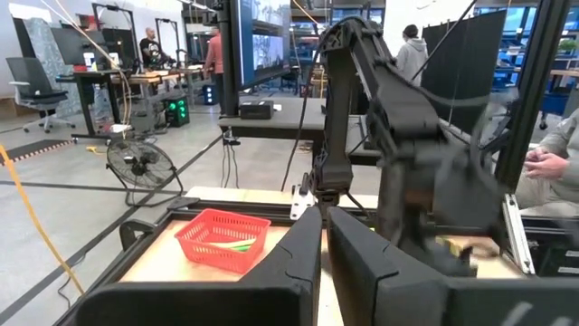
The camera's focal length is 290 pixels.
Prompt: The spot at pixel (98, 76): less than 7 feet from camera?
a: No b: Yes
Response: a

Prompt: Depth-wise, the spot at pixel (367, 30) or the spot at pixel (246, 251): which comes first?
a: the spot at pixel (246, 251) b: the spot at pixel (367, 30)
Response: b

Prompt: Tell me the distance from the viewpoint to the spot at pixel (40, 41).
a: 2.9 feet b: 12.3 feet c: 5.9 feet
Response: b

Prompt: What's the straight distance from the spot at pixel (196, 167) over to the spot at pixel (367, 30)?
a: 9.7 feet b: 4.4 feet
Response: a

Prompt: Which one is closer to the lens, the spot at pixel (3, 124) or the spot at pixel (22, 227), in this image?
a: the spot at pixel (22, 227) b: the spot at pixel (3, 124)
Response: a

